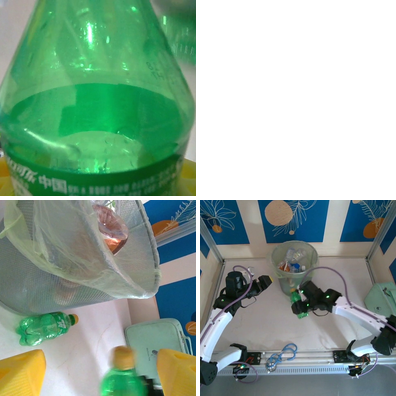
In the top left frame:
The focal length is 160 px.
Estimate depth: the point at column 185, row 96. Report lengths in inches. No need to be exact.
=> 10
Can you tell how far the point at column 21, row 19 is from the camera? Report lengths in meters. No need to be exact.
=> 0.37
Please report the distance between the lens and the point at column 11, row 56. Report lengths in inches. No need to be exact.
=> 15
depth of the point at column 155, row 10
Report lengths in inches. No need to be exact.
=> 11
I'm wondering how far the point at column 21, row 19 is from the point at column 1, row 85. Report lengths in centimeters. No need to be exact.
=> 17
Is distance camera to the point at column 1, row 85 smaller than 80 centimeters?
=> Yes.
